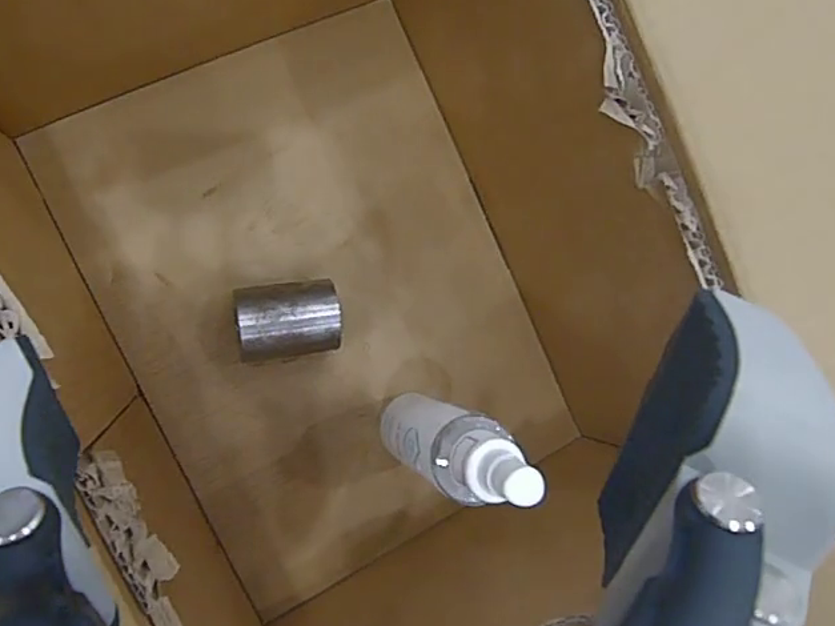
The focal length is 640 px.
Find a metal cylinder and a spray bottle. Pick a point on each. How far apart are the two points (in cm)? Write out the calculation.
Metal cylinder: pixel (289, 321), depth ≈ 31.7 cm
Spray bottle: pixel (456, 456), depth ≈ 26.0 cm
Difference across the image ≈ 9.0 cm
Depth difference = 31.7 − 26.0 = 5.7 cm
Distance = √(difference across the image² + depth difference²) = √(9.0² + 5.7²) = 10.7 cm
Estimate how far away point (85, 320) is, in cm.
28.3
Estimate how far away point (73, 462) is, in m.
0.104
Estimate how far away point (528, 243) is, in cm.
35.2
